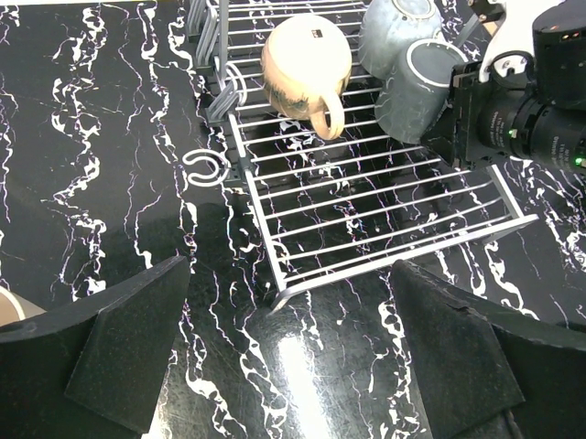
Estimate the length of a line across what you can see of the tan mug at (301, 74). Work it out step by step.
True span ~ 9.2 cm
Edge pixels: (263, 69), (348, 80)
Span in the image = sqrt((348 - 263)**2 + (80 - 69)**2) = 86 px
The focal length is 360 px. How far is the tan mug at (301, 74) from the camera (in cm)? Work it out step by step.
Depth = focal length * true span / span in the image = 360 * 9.2 / 86 = 38.5 cm
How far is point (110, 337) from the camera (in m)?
0.087
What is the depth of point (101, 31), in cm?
47.9
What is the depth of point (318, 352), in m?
0.385
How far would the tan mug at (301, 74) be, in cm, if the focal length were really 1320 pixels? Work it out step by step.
Depth = focal length * true span / span in the image = 1320 * 9.2 / 86 = 141.2 cm
